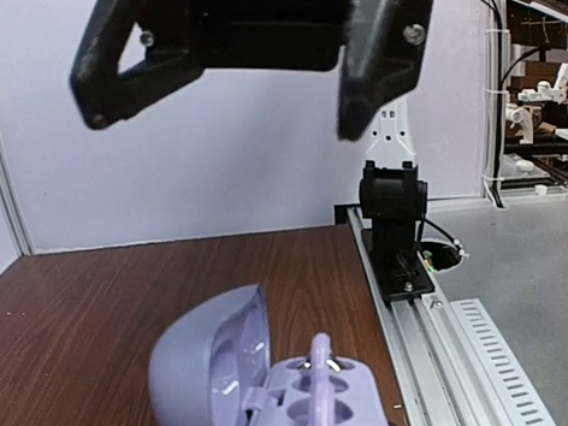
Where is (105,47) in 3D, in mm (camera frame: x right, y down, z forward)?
(-42, -38, 83)

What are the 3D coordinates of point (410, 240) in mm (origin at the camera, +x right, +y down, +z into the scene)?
(173, 36, 531)

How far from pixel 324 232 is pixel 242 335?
0.618 m

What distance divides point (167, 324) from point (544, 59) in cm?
79.8

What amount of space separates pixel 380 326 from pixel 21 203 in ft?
2.616

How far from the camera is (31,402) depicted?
1.209 ft

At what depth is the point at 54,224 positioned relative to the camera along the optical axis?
2.621 ft

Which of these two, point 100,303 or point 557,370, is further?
point 100,303

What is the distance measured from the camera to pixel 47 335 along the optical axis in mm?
492

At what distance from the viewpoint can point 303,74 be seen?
0.668m

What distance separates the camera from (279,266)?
604 millimetres

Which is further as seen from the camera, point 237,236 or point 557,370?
point 237,236

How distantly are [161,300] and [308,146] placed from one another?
14.46 inches

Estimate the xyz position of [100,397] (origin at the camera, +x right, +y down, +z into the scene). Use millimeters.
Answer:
(-202, 196, 377)

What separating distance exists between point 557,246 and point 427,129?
1.033 feet

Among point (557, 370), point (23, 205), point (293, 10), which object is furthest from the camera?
point (23, 205)

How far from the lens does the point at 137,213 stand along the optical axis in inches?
30.78

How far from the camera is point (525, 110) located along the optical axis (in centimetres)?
103.9

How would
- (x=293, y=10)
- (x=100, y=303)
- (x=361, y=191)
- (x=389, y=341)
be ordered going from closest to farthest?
1. (x=293, y=10)
2. (x=389, y=341)
3. (x=361, y=191)
4. (x=100, y=303)

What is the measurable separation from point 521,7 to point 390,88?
663 mm

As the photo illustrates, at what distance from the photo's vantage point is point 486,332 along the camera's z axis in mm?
397

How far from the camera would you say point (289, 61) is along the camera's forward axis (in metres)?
0.141

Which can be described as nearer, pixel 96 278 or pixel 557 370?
pixel 557 370
